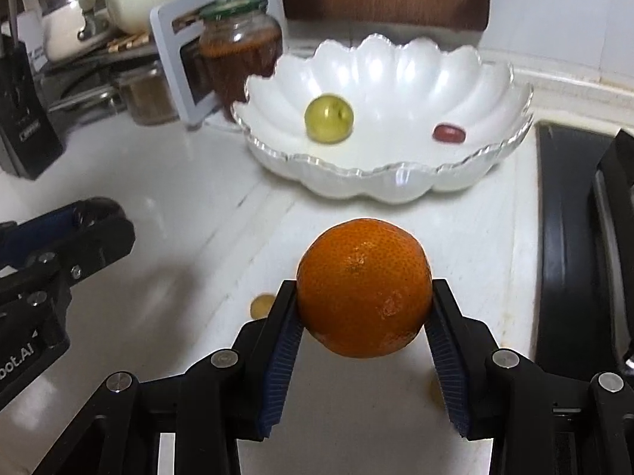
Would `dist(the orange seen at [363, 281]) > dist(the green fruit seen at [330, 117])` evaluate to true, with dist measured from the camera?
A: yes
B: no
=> B
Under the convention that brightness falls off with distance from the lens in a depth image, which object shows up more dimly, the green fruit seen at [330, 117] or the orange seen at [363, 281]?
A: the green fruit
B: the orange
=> A
